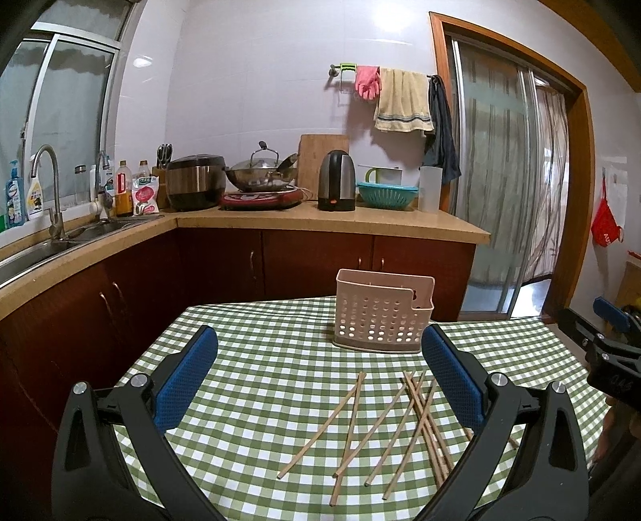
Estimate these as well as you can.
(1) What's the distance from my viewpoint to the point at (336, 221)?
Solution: 29.2 in
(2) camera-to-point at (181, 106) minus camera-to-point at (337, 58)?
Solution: 6.3 in
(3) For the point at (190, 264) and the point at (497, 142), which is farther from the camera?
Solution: The point at (497, 142)
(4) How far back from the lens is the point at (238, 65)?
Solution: 42.5 in
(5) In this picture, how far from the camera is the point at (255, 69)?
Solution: 42.7 in
